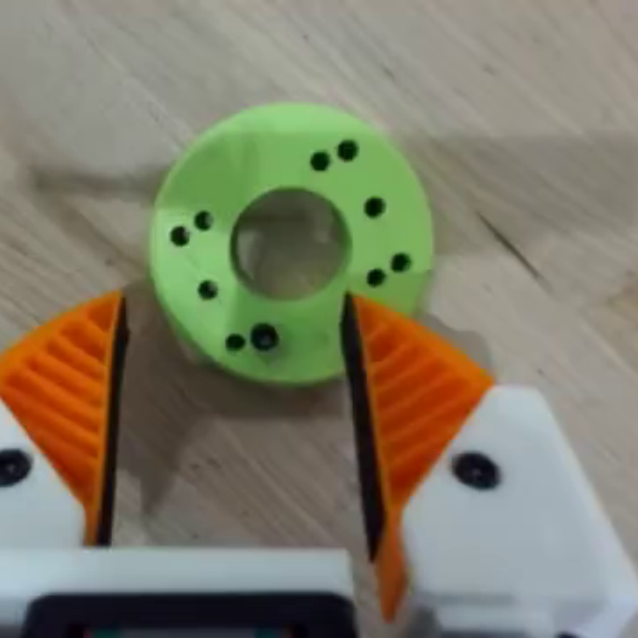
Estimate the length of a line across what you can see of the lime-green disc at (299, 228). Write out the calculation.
Physical size ≈ 8.8 cm
Edges: (181, 332), (394, 146)
Size in pixels = √((394 − 181)² + (332 − 146)²) = 283 px
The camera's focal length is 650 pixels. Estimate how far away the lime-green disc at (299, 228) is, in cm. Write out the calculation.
Depth = focal length × physical size / size in pixels = 650 × 8.8 / 283 = 20.2 cm
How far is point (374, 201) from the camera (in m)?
0.21
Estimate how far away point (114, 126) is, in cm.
22.2
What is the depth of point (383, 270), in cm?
20.3
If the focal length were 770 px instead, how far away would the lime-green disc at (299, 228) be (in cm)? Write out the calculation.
Depth = focal length × physical size / size in pixels = 770 × 8.8 / 283 = 23.9 cm
